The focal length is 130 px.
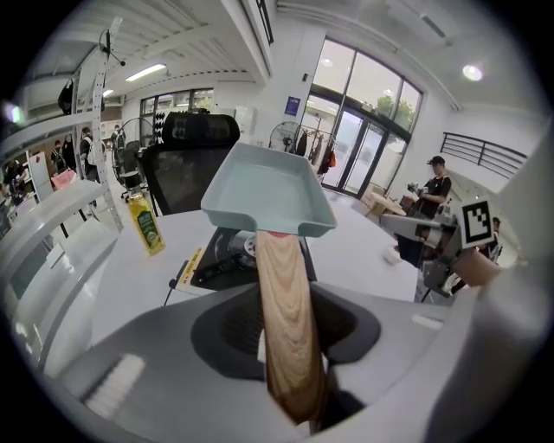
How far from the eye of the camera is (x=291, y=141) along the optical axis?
8.101 ft

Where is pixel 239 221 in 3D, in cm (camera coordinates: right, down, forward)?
(-4.0, 0.2, 12.3)

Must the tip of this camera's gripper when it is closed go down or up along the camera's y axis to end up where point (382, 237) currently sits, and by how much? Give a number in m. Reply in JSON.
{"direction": "down", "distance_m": 0.045}

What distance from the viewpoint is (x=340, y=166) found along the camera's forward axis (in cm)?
356.8

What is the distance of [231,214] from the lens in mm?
115

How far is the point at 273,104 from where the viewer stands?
2.54 meters

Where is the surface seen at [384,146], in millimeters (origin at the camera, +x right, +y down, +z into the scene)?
(3209, -2250, 3052)

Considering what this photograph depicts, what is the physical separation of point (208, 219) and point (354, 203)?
3.97 metres

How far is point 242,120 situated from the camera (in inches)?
99.28

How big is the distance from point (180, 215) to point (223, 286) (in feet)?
1.19

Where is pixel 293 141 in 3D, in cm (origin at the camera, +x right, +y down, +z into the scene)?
(34.1, -199.2, 301.1)

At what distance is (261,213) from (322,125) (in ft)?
13.04

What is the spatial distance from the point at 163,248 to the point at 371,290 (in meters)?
0.60

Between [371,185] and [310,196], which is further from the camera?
[371,185]

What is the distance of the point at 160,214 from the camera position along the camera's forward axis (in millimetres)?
423

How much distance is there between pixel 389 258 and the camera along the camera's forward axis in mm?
430

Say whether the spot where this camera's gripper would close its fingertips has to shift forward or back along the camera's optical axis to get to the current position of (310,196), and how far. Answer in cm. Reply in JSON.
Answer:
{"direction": "forward", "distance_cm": 6.7}

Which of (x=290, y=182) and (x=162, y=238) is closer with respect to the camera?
(x=290, y=182)

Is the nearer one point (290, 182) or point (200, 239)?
point (290, 182)

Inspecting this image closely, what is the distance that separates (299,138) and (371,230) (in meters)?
3.26

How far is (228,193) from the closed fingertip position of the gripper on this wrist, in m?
0.12

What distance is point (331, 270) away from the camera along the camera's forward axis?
0.36 meters

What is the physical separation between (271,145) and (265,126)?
20.50 inches

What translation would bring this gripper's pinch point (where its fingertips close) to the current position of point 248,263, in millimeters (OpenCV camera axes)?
(-62, 22, 101)

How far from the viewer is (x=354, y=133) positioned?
3.02 metres

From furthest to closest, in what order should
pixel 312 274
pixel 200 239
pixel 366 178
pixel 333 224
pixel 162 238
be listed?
pixel 366 178, pixel 200 239, pixel 162 238, pixel 312 274, pixel 333 224

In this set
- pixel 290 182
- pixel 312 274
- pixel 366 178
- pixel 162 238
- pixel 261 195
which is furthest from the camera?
pixel 366 178
